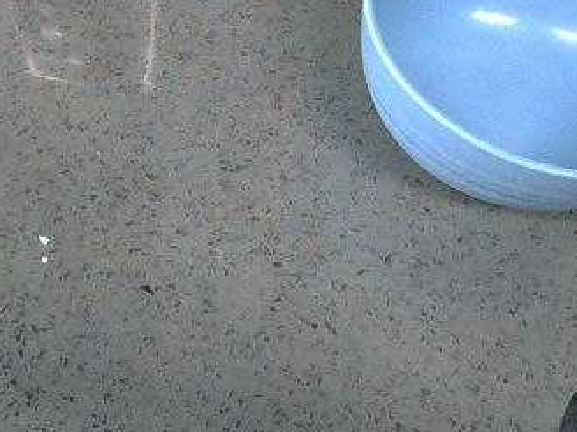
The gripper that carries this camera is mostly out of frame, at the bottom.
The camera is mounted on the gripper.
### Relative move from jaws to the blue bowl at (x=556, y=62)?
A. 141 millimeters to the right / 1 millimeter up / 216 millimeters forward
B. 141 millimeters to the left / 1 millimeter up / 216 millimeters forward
A

